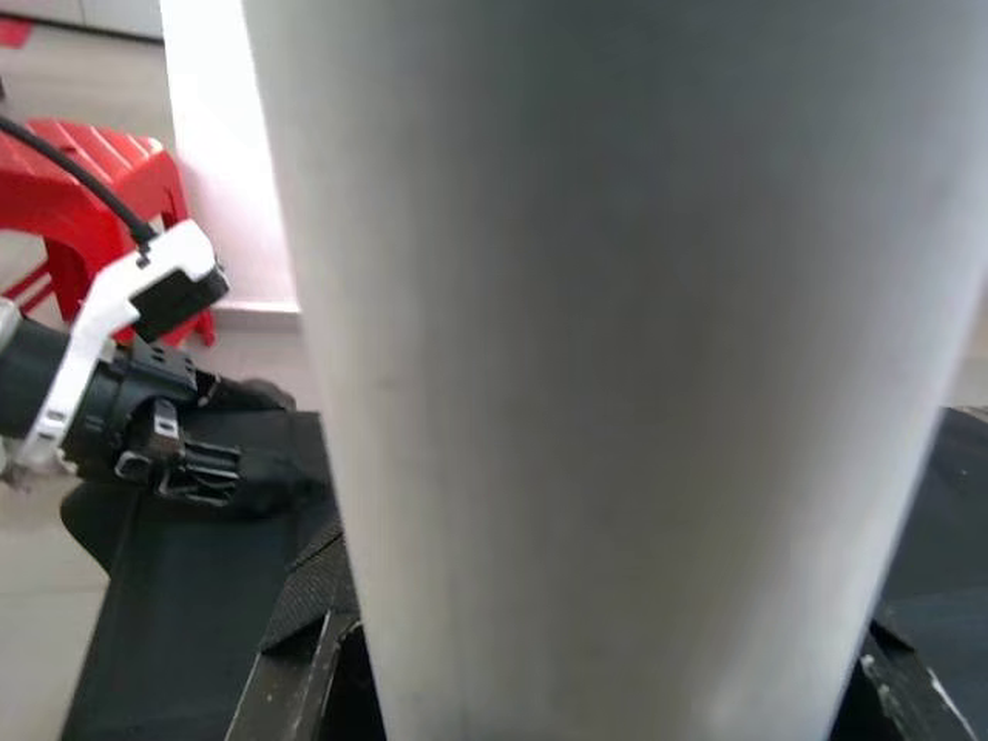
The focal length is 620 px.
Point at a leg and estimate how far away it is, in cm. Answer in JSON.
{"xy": [618, 341], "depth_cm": 4.4}
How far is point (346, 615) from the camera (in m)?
0.066
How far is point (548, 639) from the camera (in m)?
0.056
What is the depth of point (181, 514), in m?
0.268
